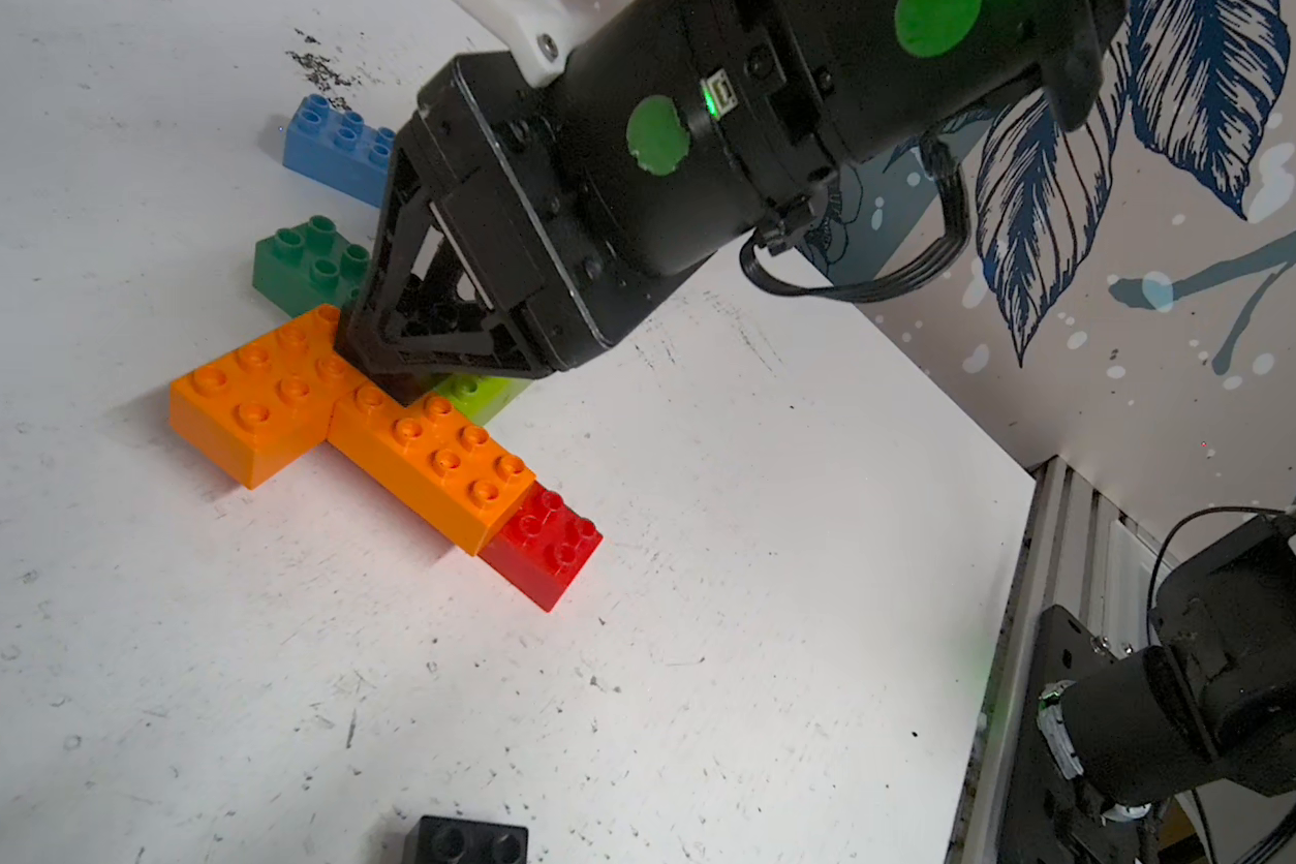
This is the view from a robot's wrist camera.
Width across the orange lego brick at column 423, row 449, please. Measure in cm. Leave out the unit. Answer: 3.5
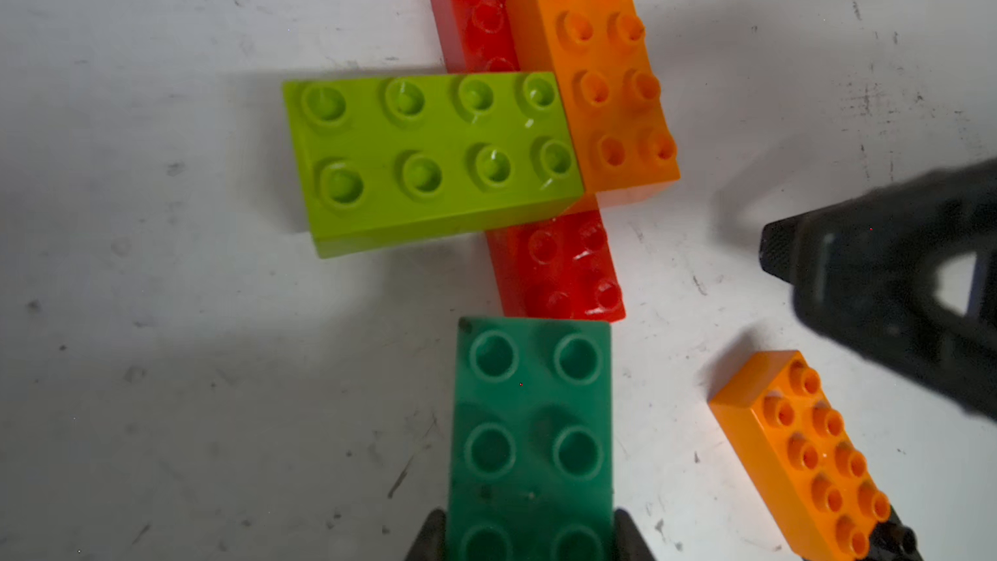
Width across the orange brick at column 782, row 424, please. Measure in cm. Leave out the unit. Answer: 3.6
